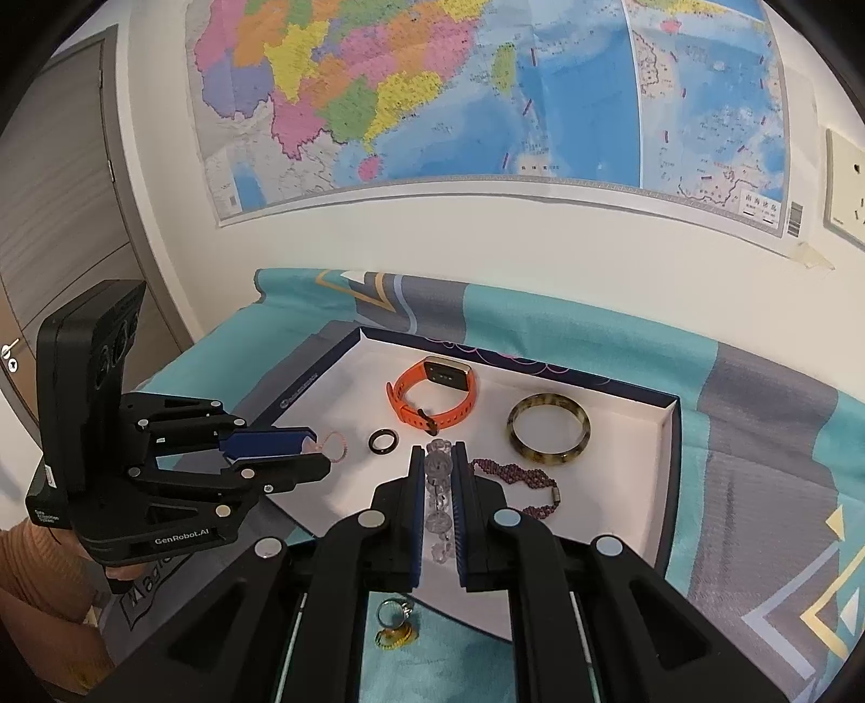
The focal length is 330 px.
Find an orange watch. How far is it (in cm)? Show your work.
Position in the image: (437, 369)
Edge pixels: (398, 417), (472, 371)
Size in pixels = √((472 − 398)² + (417 − 371)²) = 87 px
Physical size ≈ 6.7 cm
Distance from the camera = focal length × physical size ÷ size in pixels = 330 × 6.7 ÷ 87 = 25.4 cm
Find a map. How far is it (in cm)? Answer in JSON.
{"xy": [317, 118], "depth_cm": 29.7}
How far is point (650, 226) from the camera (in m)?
0.206
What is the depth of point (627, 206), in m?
0.208
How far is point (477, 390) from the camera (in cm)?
27.0
